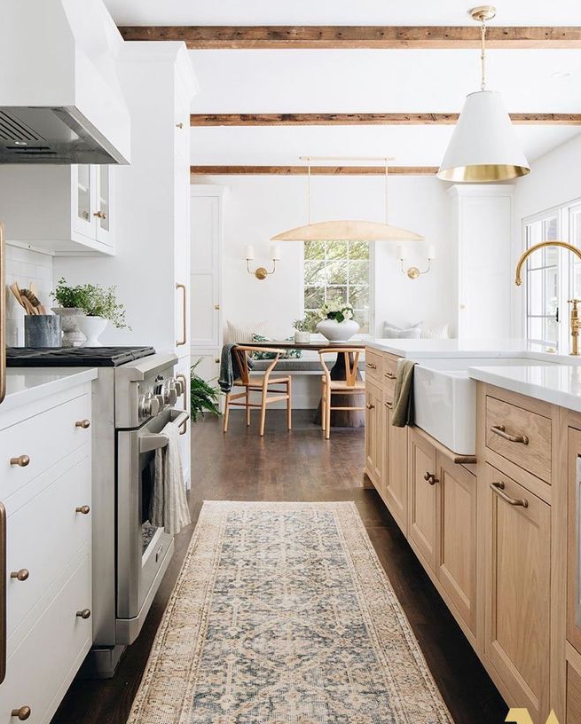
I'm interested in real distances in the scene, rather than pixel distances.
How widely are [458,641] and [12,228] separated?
2.25m

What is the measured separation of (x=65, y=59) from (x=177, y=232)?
1.76 metres

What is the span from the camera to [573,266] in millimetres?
6488

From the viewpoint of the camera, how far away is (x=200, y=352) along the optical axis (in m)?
7.42

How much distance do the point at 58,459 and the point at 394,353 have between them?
1.81 metres

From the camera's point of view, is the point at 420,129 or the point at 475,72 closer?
the point at 475,72

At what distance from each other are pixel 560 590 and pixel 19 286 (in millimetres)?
2549

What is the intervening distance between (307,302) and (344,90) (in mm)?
3291

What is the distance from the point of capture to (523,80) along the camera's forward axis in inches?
192

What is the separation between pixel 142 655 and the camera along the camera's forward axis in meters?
2.01

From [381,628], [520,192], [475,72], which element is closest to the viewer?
[381,628]

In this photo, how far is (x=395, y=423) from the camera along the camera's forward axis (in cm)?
259

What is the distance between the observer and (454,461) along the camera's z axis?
193 centimetres

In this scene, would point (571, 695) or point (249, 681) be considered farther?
point (249, 681)

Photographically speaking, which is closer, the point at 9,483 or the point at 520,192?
the point at 9,483

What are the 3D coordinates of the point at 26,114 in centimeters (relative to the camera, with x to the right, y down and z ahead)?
(-77, -72, 197)

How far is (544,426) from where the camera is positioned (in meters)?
1.38

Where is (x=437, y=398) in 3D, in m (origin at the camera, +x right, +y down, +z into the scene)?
(0.46, 0.12, 2.12)

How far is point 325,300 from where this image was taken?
8080 mm

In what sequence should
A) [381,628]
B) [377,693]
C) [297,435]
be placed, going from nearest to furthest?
[377,693]
[381,628]
[297,435]

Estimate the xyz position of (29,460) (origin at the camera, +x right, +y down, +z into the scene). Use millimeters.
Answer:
(-530, 199, 1365)

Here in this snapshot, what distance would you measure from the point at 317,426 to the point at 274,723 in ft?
16.1

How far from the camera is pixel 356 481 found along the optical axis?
4242mm
